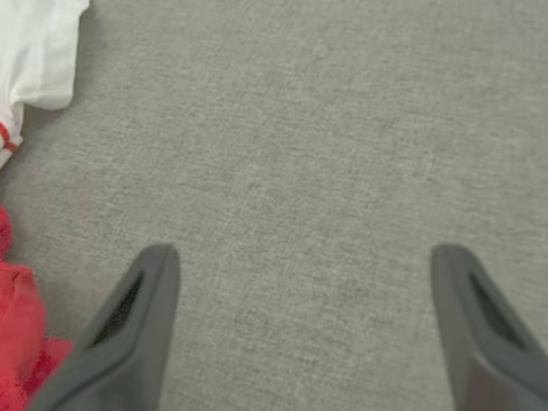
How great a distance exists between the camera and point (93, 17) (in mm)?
336

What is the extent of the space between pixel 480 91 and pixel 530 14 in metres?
0.060

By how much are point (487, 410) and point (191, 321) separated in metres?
0.143

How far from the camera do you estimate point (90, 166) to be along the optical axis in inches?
10.39

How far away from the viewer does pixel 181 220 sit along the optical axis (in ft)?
0.778

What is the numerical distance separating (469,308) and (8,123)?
23.8 centimetres

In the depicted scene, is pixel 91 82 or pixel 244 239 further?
pixel 91 82

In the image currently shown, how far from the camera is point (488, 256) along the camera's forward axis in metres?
0.205

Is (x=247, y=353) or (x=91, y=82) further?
(x=91, y=82)

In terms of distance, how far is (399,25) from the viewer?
29.1 centimetres

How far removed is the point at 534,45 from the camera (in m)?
0.267

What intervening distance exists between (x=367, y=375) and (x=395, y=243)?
0.049 metres

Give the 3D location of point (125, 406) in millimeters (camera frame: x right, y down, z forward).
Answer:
(-20, 26, 82)

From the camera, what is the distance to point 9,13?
0.327 metres

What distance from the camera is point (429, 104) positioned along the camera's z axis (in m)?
0.253

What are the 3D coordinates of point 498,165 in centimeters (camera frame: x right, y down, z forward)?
(8.3, -1.5, 22.8)

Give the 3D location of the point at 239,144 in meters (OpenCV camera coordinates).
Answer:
(-0.014, -0.025, 0.257)

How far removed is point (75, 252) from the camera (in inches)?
9.34

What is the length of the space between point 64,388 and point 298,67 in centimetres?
22.4

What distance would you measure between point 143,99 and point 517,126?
16.0cm
